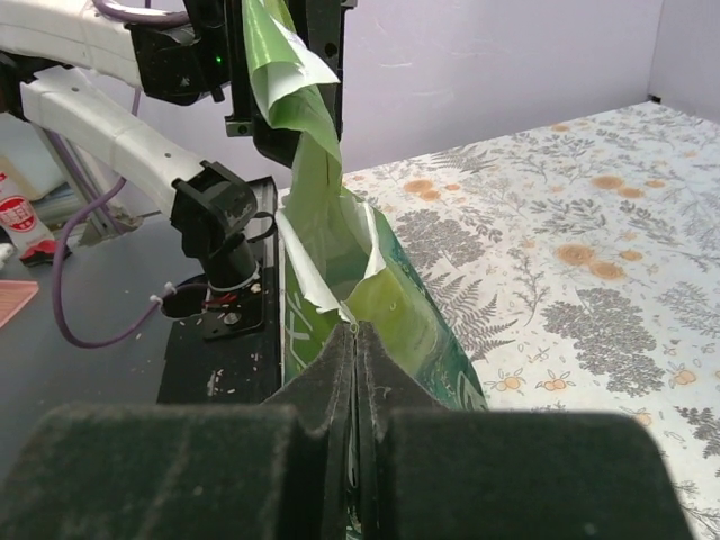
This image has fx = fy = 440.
I'm trying to tell which is farther from the camera, the spot at pixel <514, 44> or the spot at pixel <678, 467>. the spot at pixel <514, 44>
I'm trying to tell which is farther from the camera, the spot at pixel <439, 143> or the spot at pixel <102, 281>. the spot at pixel <439, 143>
I'm trying to tell which is farther from the camera, the spot at pixel <117, 73> or the spot at pixel <23, 115>. the spot at pixel <23, 115>
Give me the range from the camera to the spot at pixel <656, 259>. I need it in cm. 45.9 cm
